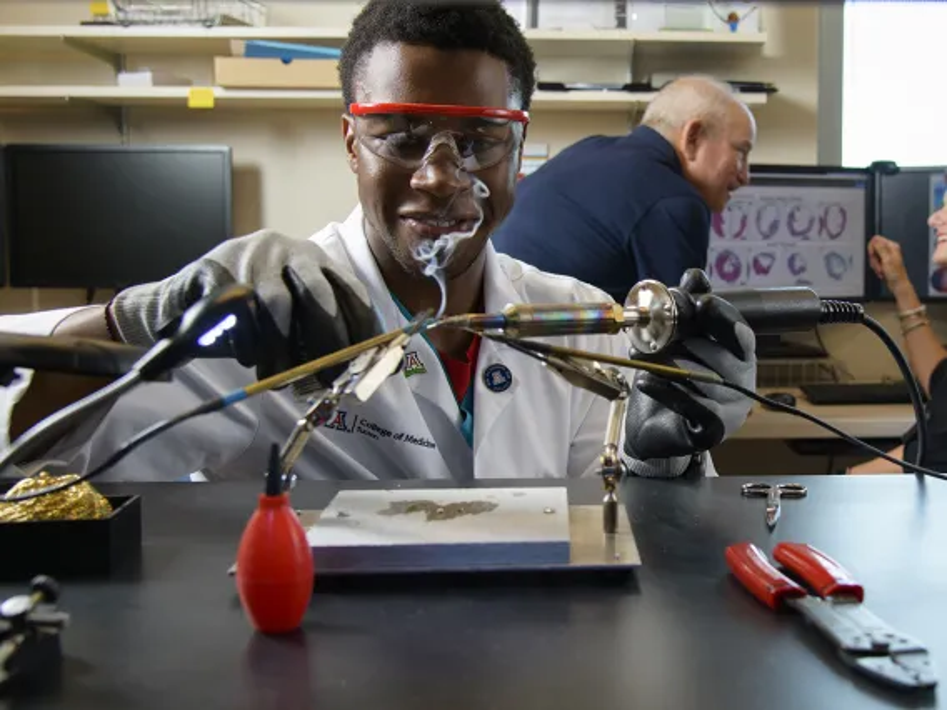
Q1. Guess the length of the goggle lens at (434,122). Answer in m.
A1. ~0.157 metres

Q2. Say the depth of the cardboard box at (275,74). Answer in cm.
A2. ~260.0 centimetres

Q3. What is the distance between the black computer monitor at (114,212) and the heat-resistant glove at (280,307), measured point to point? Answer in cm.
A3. ~168.7 centimetres

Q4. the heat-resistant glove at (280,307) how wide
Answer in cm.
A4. ~11.3 centimetres

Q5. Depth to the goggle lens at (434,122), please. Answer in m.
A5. ~1.332 metres

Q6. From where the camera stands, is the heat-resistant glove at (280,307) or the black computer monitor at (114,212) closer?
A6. the heat-resistant glove

